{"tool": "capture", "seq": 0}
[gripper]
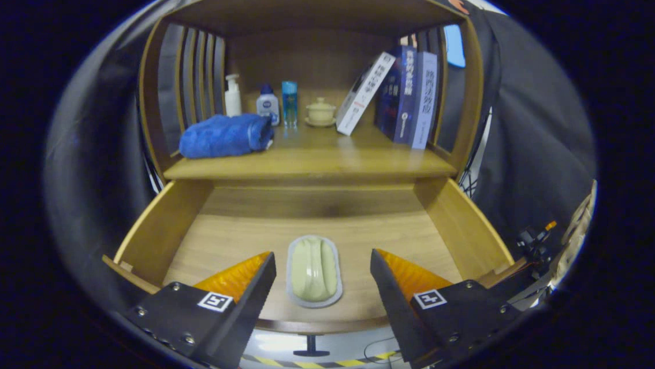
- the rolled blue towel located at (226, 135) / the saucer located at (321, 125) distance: 244 mm
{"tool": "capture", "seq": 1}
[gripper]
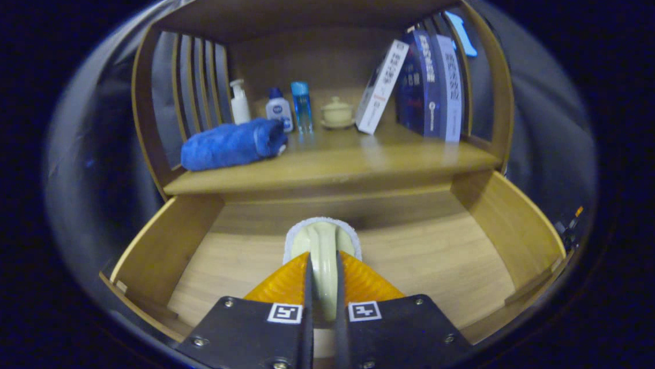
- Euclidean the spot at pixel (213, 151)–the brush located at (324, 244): 223 mm
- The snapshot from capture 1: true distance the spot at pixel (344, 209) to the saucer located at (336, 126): 216 mm
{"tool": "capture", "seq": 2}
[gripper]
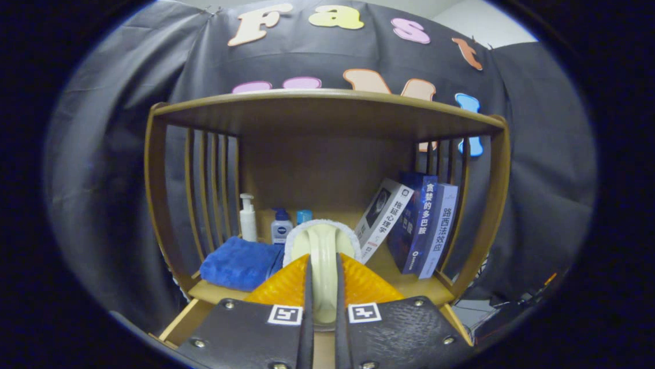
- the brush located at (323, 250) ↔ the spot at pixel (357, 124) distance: 277 mm
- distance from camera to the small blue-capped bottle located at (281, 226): 474 mm
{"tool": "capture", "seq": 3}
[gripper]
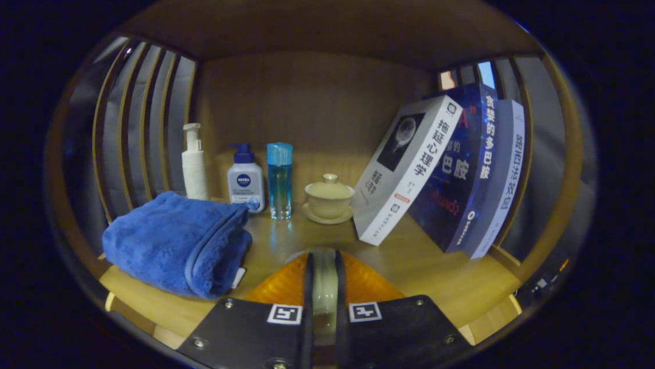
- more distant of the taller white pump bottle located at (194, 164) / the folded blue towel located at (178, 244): the taller white pump bottle
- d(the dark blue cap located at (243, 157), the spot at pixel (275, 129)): 95 mm
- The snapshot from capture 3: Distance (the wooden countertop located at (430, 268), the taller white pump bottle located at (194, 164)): 384 mm
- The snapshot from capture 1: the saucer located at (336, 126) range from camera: 410 mm
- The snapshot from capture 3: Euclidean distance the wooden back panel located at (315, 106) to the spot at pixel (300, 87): 51 mm
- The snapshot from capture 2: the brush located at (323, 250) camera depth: 141 mm
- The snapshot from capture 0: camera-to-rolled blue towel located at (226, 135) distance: 274 mm
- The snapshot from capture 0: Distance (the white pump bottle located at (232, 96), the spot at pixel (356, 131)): 341 mm
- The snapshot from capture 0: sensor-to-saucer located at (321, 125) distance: 450 mm
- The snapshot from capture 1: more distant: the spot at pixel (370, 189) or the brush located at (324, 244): the spot at pixel (370, 189)
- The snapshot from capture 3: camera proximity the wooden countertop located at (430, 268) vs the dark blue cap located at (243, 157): the wooden countertop
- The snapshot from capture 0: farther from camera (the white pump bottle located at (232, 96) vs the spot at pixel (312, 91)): the spot at pixel (312, 91)
